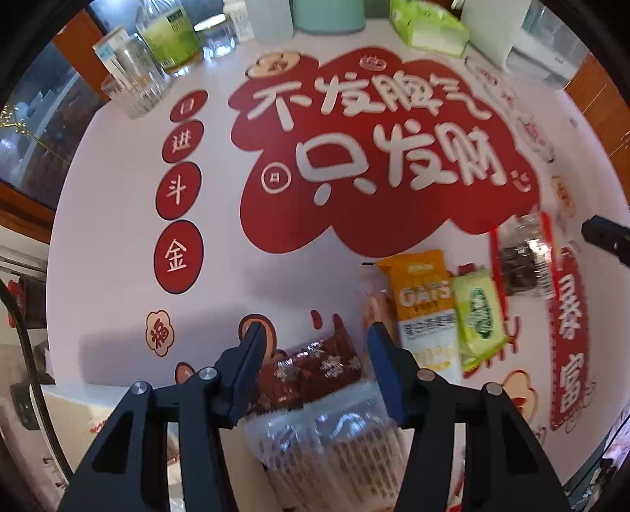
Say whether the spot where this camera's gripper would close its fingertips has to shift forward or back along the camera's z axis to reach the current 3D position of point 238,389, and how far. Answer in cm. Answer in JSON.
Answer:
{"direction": "back", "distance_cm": 5.7}

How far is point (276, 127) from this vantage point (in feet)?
0.66

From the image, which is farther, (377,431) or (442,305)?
(442,305)

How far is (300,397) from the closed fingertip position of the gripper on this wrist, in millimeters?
49

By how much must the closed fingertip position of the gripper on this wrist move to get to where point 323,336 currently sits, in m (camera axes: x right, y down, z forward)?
(0.007, 0.013, 0.032)

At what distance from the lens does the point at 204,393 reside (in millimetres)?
65

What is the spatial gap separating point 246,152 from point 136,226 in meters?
0.13

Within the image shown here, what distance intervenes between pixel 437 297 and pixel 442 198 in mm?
88

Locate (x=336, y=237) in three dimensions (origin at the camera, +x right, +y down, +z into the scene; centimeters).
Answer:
(1.6, -2.2, 17.6)

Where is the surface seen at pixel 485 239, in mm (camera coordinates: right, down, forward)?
(145, -23, 167)

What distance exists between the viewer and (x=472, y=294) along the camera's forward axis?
0.470ft

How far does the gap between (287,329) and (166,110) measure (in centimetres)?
31.8

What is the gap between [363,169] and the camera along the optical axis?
18.6cm

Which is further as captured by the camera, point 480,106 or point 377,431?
point 480,106

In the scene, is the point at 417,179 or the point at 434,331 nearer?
the point at 434,331

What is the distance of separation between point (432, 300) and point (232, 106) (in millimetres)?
270

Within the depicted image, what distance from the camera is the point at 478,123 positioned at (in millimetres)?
191

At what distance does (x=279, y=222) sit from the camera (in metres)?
0.18

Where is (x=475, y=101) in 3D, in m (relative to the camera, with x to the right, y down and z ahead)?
(0.204, -0.210, 0.199)

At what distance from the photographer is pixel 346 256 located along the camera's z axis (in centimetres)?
17.3

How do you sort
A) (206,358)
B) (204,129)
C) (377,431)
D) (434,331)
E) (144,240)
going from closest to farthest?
(377,431) < (434,331) < (206,358) < (144,240) < (204,129)

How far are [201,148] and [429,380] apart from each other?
0.852 ft

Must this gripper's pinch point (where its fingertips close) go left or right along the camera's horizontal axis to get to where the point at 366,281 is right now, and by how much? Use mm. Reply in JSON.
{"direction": "right", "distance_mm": 38}

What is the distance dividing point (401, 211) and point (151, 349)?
24.0cm

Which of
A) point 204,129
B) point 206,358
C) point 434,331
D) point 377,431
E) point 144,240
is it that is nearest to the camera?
point 377,431

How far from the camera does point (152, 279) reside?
0.595ft

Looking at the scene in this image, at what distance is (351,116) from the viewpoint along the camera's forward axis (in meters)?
0.20
